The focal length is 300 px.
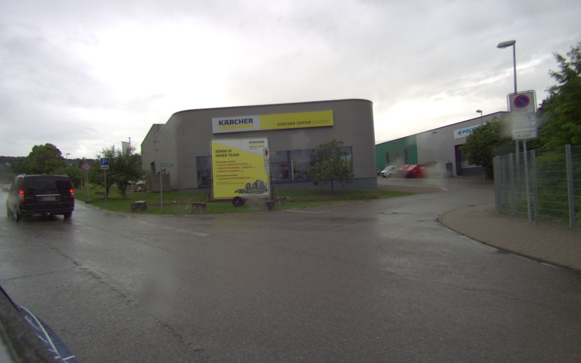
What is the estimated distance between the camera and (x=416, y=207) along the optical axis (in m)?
15.9

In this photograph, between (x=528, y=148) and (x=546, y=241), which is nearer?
(x=546, y=241)

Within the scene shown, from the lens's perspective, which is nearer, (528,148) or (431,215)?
(431,215)

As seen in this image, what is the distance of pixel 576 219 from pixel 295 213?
990 cm

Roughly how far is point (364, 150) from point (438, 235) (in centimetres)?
2286

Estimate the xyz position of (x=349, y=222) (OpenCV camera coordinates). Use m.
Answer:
(2.11, 1.43, 11.02)

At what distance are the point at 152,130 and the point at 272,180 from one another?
3379cm

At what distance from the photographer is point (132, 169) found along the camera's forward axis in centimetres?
2447

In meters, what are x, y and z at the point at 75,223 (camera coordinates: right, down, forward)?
(-8.25, 1.55, 11.56)

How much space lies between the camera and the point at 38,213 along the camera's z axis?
36.7 ft

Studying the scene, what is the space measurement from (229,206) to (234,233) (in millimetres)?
1864

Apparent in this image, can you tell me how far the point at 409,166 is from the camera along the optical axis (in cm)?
5081

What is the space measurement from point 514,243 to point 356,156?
23.7 metres

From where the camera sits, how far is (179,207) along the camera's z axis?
17.9 meters

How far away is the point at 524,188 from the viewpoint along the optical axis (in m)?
15.6

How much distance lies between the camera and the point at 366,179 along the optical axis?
99.7 ft

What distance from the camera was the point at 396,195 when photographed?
79.4 ft

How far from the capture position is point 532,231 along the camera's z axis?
824 cm

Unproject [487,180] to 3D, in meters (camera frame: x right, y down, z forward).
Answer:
(22.83, -0.14, 35.77)

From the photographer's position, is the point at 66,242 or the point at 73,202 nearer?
the point at 66,242

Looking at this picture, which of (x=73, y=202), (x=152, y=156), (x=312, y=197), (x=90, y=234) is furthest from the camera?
(x=152, y=156)

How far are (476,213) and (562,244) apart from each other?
5571 millimetres

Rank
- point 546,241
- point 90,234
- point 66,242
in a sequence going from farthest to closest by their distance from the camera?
point 90,234 > point 66,242 > point 546,241
